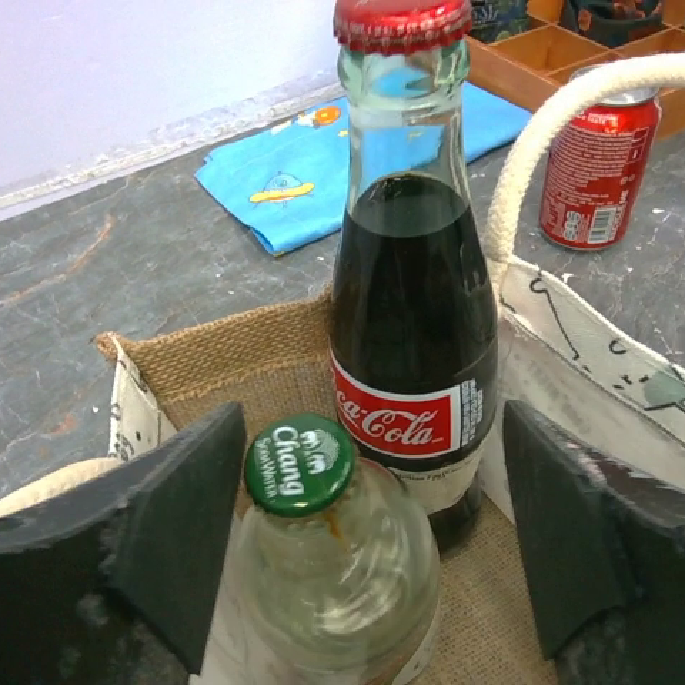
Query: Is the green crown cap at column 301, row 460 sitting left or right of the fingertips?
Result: left
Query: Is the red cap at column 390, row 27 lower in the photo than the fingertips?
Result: no
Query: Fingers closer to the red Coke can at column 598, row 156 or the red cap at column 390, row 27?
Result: the red cap
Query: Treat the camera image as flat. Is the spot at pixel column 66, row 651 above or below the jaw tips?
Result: below
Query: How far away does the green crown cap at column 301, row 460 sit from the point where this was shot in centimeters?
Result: ~14.0 centimeters
